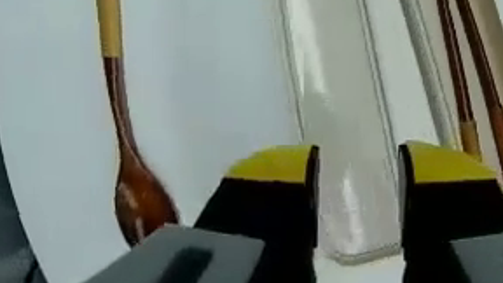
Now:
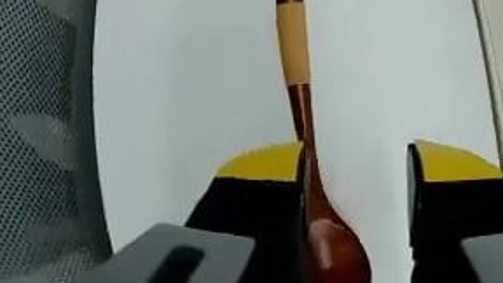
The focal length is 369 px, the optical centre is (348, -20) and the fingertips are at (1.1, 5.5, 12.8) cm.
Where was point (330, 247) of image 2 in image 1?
[134, 191]
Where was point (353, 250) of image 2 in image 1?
[157, 195]
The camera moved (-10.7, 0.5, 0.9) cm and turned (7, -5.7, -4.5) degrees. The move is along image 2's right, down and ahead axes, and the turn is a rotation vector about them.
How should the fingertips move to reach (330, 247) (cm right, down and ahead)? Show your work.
Match in image 1: (134, 191)
Lens distortion: too large to triangulate
Estimated depth ≈ 14.8 cm
Right of the camera ≈ -0.9 cm
Down from the camera ≈ 13.3 cm
From the fingertips = (right, down, depth) - fingertips = (-0.9, 13.3, 14.8) - (1.1, 5.5, 12.8) = (-2.0, 7.8, 2.0) cm
Between the fingers? no
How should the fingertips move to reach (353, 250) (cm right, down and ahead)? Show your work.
Match in image 1: (157, 195)
Lens distortion: too large to triangulate
Estimated depth ≈ 15.0 cm
Right of the camera ≈ 0.2 cm
Down from the camera ≈ 13.7 cm
From the fingertips = (right, down, depth) - fingertips = (0.2, 13.7, 15.0) - (1.1, 5.5, 12.8) = (-0.9, 8.2, 2.2) cm
Between the fingers? no
